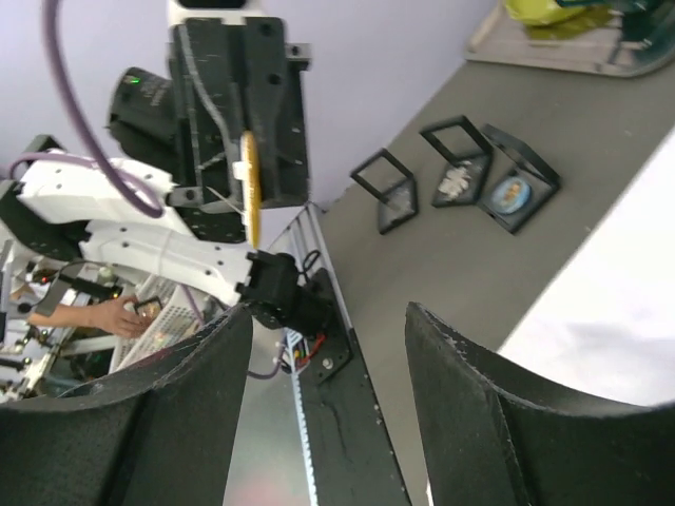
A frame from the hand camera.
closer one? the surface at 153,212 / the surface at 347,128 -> the surface at 153,212
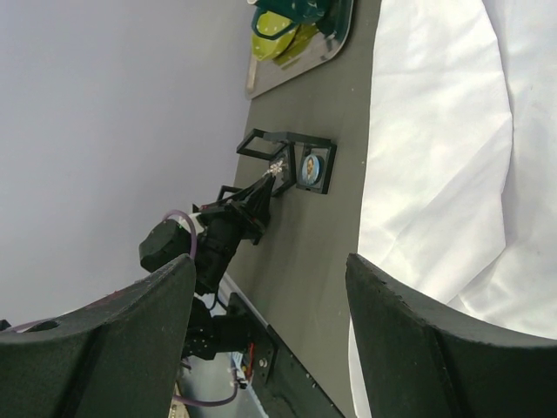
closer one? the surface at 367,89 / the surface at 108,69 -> the surface at 367,89
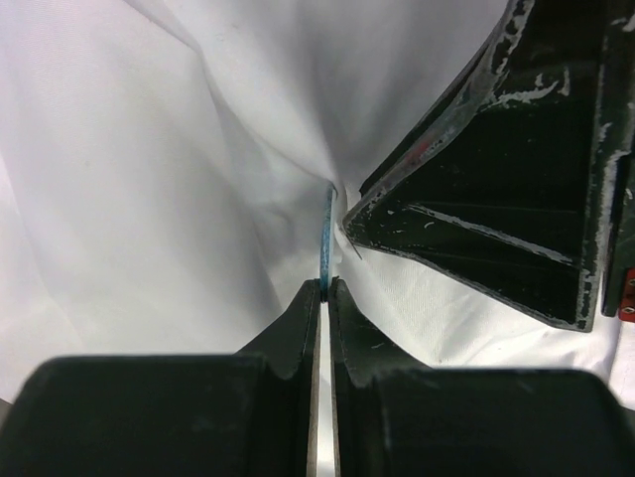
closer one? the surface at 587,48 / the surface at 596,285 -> the surface at 587,48
